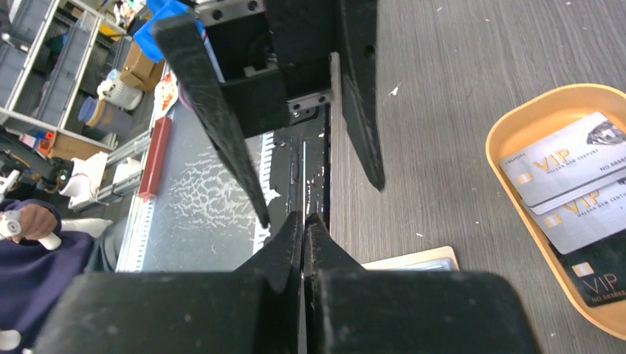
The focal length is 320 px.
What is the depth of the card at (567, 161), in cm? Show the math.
Physical size ≈ 5.2 cm
Edges: (554, 133), (579, 186)
Apparent size = √((579 − 554)² + (186 − 133)²) = 59 px
Distance from the camera = focal length × physical size ÷ apparent size = 320 × 5.2 ÷ 59 = 28.2 cm
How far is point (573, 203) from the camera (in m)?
0.260
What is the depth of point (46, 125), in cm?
292.1
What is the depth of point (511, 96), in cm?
32.6
